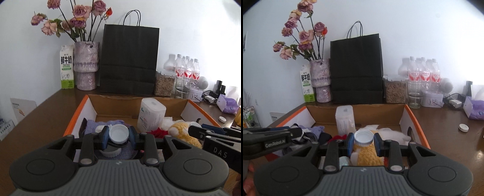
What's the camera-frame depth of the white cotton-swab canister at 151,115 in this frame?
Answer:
0.234 meters
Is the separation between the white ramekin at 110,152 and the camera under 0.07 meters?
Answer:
no
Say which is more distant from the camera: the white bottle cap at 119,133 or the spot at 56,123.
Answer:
the spot at 56,123
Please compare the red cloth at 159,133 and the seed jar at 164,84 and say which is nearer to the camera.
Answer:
the red cloth
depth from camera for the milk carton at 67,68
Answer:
0.517 meters
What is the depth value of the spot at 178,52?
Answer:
0.543 meters
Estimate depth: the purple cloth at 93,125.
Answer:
0.243 meters
